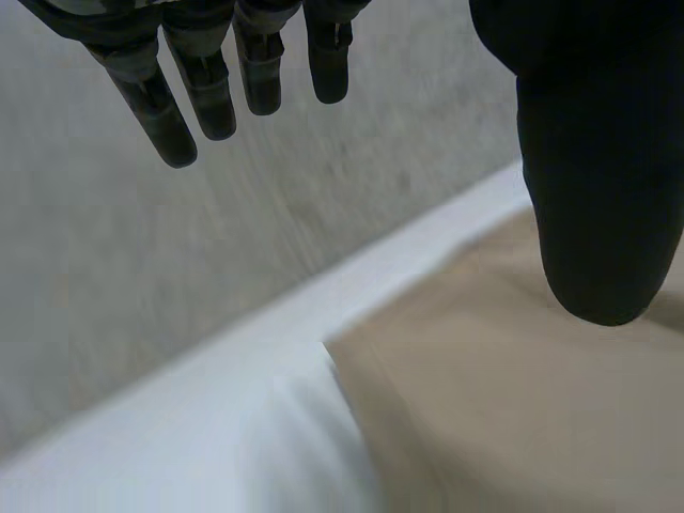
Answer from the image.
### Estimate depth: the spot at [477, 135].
73.1 cm

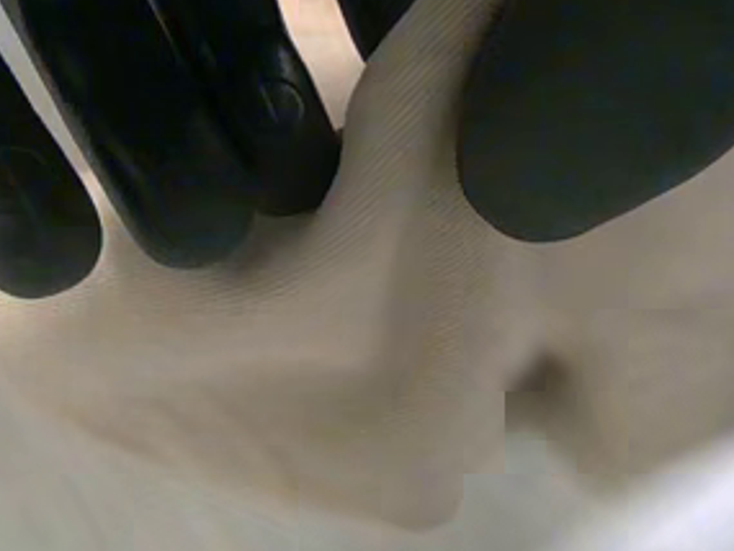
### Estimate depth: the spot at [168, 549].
60.1 cm

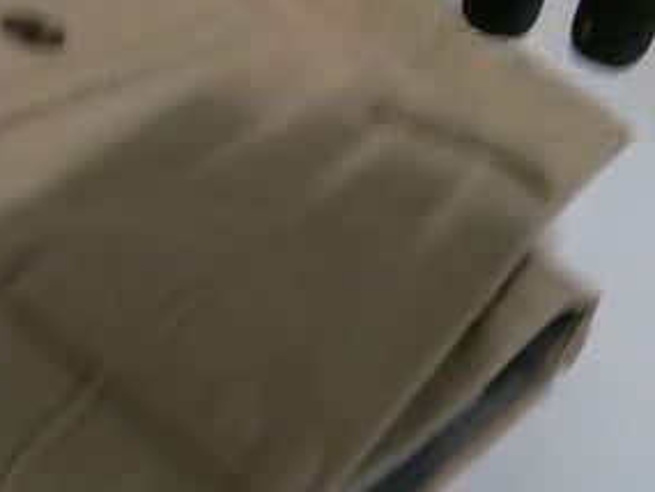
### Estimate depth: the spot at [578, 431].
28.3 cm

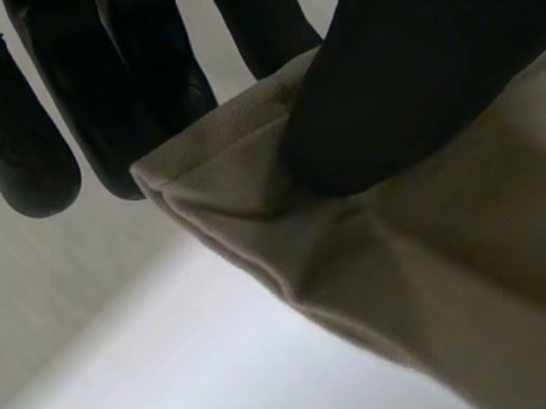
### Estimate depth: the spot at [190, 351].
49.8 cm

